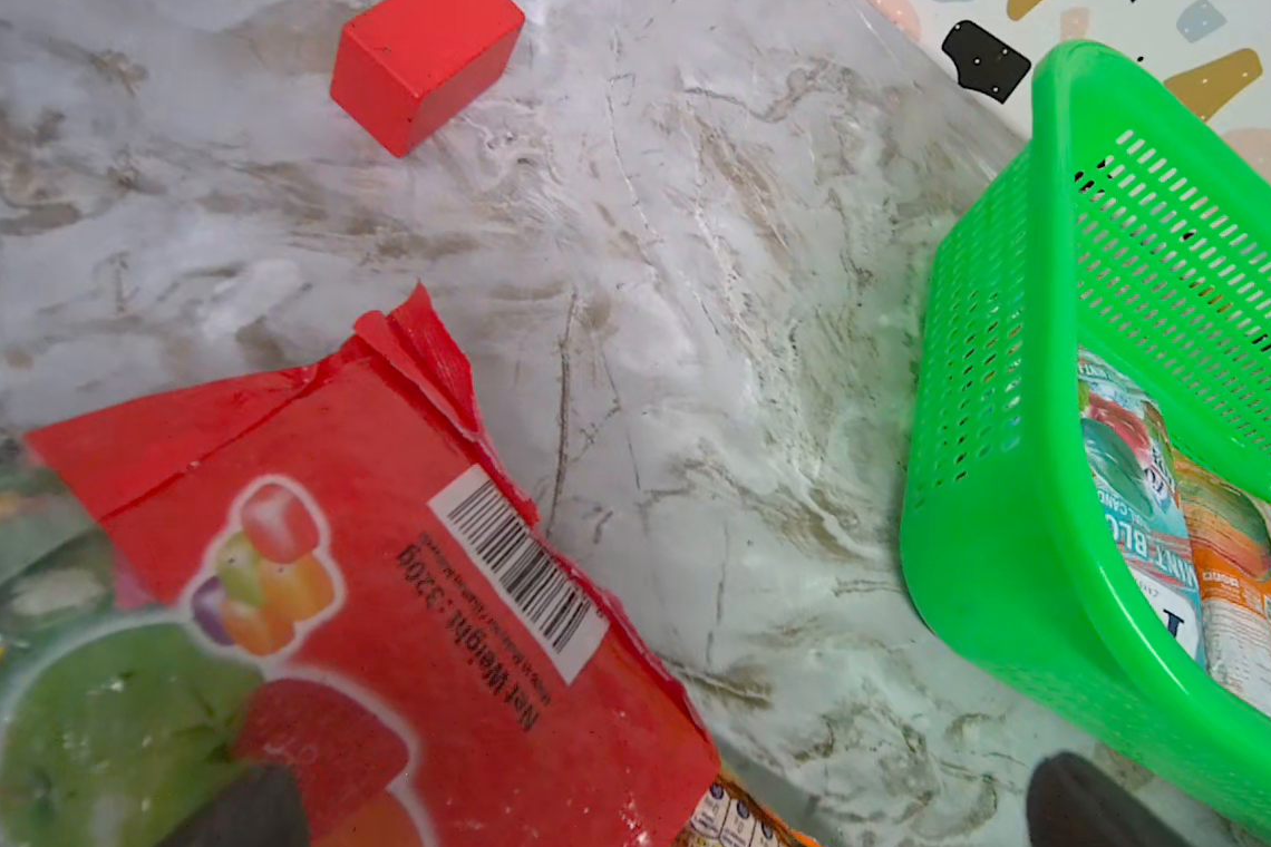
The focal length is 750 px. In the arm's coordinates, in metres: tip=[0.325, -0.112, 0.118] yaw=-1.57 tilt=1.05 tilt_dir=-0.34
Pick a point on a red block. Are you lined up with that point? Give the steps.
Red block: at (427, 50)
Where the gripper would land, going straight down: (506, 799)
Gap right in the image ≈ -0.037 m
Gap up in the image ≈ 0.182 m
Image right, in the arm's axes = (cos(yaw), sin(yaw)) = (cos(-1.57), sin(-1.57)) = (0.001, -1.000)
Image up, in the arm's axes = (-sin(yaw), cos(yaw)) = (1.000, 0.001)
Move = gap right × image right + gap up × image up = -0.037 × (0.001, -1.000) + 0.182 × (1.000, 0.001) = (0.182, 0.037) m
New position = tip + move = (0.325, -0.112) + (0.182, 0.037) = (0.507, -0.075) m
Length of the move = √(0.182² + 0.037²) = 0.186 m
Lined up (within 0.02 m)? 0.186 ≥ 0.02, so no
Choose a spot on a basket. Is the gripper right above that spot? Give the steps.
Basket: at (1126, 245)
Where the gripper would land, going straight down: (506, 799)
Gap right in the image ≈ 0.279 m
Gap up in the image ≈ 0.216 m
Image right, in the arm's axes = (cos(yaw), sin(yaw)) = (cos(-1.57), sin(-1.57)) = (0.001, -1.000)
Image up, in the arm's axes = (-sin(yaw), cos(yaw)) = (1.000, 0.001)
Move = gap right × image right + gap up × image up = 0.279 × (0.001, -1.000) + 0.216 × (1.000, 0.001) = (0.216, -0.279) m
New position = tip + move = (0.325, -0.112) + (0.216, -0.279) = (0.541, -0.391) m
Length of the move = √(0.216² + (-0.279)²) = 0.353 m
Lined up (within 0.02 m)? 0.353 ≥ 0.02, so no
